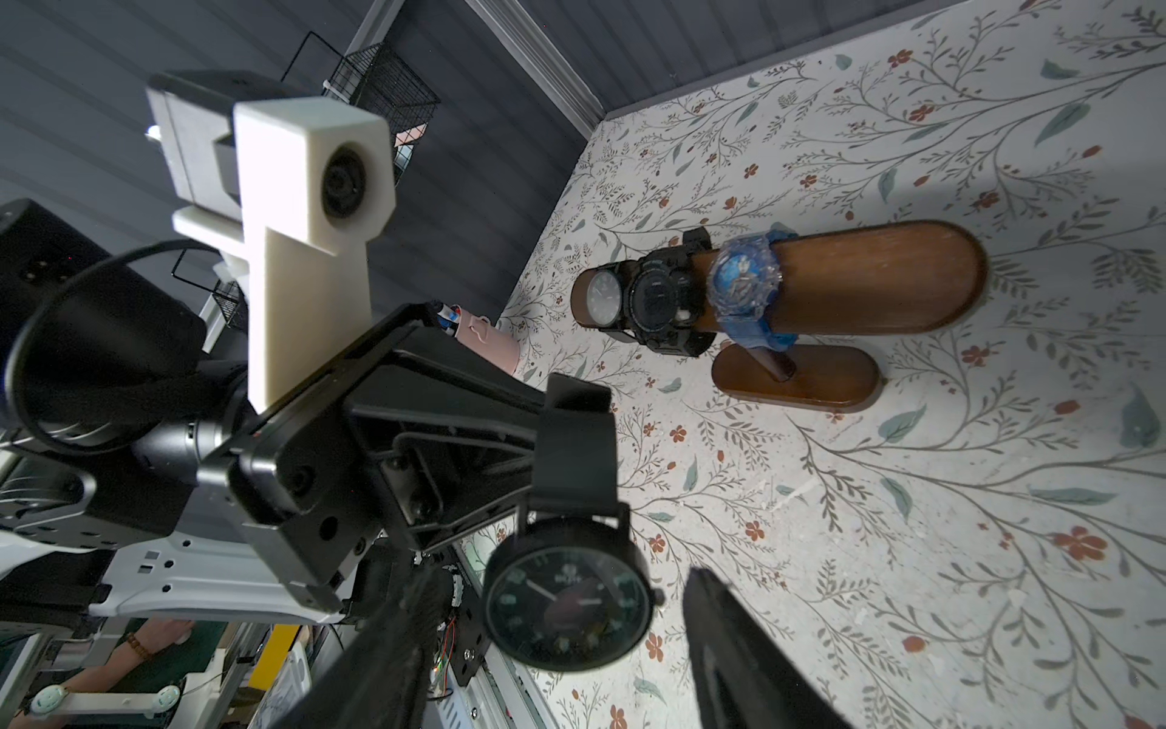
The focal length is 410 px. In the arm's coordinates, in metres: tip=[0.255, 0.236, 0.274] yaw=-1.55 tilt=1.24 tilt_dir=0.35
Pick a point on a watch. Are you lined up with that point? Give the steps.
Watch: at (569, 605)
Spot straight below the gripper: (567, 590)
Offset right in the picture ≈ 0.004 m
Offset up in the picture ≈ -0.004 m
Picture right, in the arm's axes = (cos(yaw), sin(yaw)) = (cos(-1.55), sin(-1.55)) = (0.021, -1.000)
Picture up, in the arm's axes = (-sin(yaw), cos(yaw)) = (1.000, 0.021)
Move = offset right × picture right + offset up × picture up = 0.004 × (0.021, -1.000) + (-0.004) × (1.000, 0.021) = (-0.004, -0.004) m
New position = tip + move = (0.255, 0.236) + (-0.004, -0.004) = (0.251, 0.232) m
Length of the move = √((-0.004)² + (-0.004)²) = 0.006 m
Lined up (within 0.02 m)? 0.006 < 0.02, so yes
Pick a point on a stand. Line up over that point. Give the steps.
Stand: at (885, 277)
Spot straight below the gripper: (567, 590)
Offset right in the picture ≈ 0.091 m
Offset up in the picture ≈ 0.120 m
Picture right, in the arm's axes = (cos(yaw), sin(yaw)) = (cos(-1.55), sin(-1.55)) = (0.021, -1.000)
Picture up, in the arm's axes = (-sin(yaw), cos(yaw)) = (1.000, 0.021)
Move = offset right × picture right + offset up × picture up = 0.091 × (0.021, -1.000) + 0.120 × (1.000, 0.021) = (0.122, -0.088) m
New position = tip + move = (0.255, 0.236) + (0.122, -0.088) = (0.377, 0.148) m
Length of the move = √(0.122² + (-0.088)²) = 0.150 m
Lined up before the move (within 0.02 m)? 0.150 ≥ 0.02, so no
